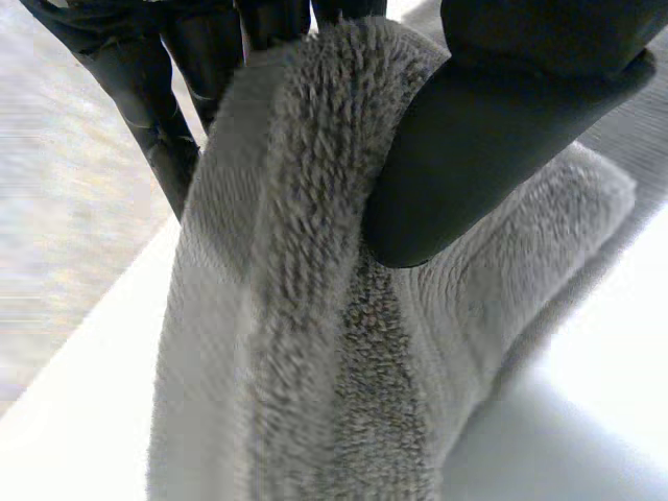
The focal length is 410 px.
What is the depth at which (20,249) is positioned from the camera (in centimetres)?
52.5

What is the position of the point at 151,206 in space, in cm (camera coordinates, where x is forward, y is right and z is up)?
(60.3, -27.1, 7.1)

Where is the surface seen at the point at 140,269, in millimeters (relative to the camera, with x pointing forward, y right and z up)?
(571, -272, -22)

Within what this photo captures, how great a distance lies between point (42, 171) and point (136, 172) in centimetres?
11.1

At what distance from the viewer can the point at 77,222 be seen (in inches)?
21.81

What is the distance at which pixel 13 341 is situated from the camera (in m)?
0.545

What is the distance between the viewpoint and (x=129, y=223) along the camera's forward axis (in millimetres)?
592

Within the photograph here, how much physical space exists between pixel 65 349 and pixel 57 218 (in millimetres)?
183

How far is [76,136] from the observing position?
0.530 m

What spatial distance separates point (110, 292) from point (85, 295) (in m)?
0.032

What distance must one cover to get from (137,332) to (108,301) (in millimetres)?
160

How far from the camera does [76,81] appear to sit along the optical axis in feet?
1.694

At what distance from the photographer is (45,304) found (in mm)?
556

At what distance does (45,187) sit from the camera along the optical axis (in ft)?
1.721

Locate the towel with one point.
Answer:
[313,346]
